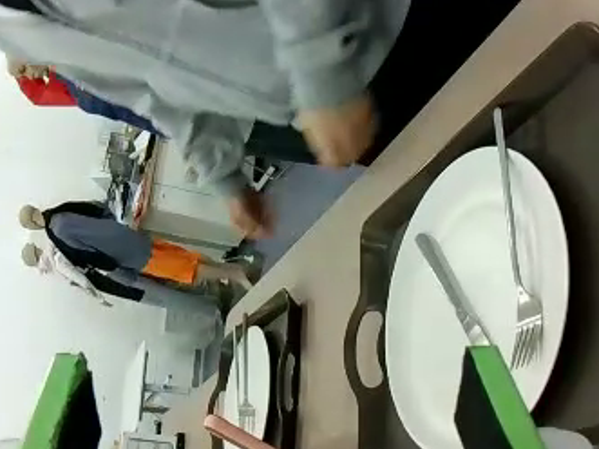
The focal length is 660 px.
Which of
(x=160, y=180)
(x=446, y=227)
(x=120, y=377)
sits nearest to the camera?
(x=446, y=227)

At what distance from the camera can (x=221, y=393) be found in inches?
51.03

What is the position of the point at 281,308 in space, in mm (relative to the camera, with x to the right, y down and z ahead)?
(-28, 131, 1017)

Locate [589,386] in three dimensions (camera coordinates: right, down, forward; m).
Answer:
(0.189, 0.107, 0.394)

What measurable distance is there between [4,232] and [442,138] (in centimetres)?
542.9

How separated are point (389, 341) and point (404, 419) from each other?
0.09m

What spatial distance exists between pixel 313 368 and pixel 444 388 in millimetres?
350

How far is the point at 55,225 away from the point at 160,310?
163.8cm

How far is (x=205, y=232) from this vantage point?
4.79 meters

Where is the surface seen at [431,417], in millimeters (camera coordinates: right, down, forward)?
(113, 166, 542)

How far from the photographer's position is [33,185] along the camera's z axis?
5638 mm

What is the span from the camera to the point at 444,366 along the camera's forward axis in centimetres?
54.9

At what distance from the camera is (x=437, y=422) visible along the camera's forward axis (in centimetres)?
53.3

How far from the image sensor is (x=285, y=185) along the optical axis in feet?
14.27

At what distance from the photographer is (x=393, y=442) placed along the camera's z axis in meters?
0.62

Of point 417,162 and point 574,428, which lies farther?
point 417,162

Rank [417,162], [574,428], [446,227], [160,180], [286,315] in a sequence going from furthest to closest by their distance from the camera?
[160,180]
[286,315]
[417,162]
[446,227]
[574,428]

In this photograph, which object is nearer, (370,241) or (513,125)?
(513,125)

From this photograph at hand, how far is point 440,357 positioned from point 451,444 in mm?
85

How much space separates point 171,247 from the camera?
14.918 feet

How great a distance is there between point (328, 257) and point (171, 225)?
154.70 inches

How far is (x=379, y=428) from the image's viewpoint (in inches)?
25.28
